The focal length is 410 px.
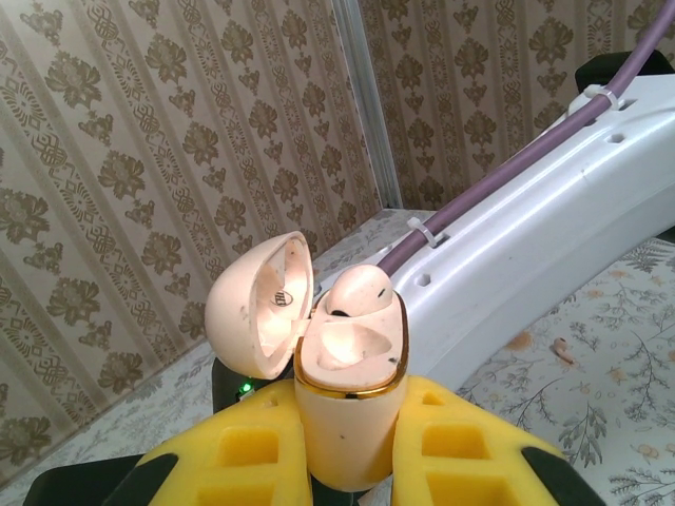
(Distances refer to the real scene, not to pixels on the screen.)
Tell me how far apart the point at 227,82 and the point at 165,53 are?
0.364 feet

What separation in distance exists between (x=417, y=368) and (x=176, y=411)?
1.657ft

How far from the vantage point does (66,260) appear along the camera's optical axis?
22.56 inches

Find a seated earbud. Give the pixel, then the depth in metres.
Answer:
[359,290], 0.096 metres

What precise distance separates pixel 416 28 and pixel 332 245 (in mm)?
480

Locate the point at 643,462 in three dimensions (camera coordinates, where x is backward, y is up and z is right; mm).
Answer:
(-341, -175, 254)

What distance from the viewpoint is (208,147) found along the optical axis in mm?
706

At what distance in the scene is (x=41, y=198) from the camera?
0.545 m

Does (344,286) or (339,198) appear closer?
(344,286)

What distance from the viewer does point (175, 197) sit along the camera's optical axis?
676 mm

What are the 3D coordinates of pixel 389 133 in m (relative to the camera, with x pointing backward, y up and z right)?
(-0.978, 0.287, 0.116)

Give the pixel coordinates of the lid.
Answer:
(258, 317)

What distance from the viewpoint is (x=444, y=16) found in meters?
0.764

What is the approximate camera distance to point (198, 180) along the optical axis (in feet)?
2.302

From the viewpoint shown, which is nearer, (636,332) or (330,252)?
(636,332)

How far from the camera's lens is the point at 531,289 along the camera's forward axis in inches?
6.32

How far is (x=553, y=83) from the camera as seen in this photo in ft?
2.298

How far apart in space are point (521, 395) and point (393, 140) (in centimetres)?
69.6
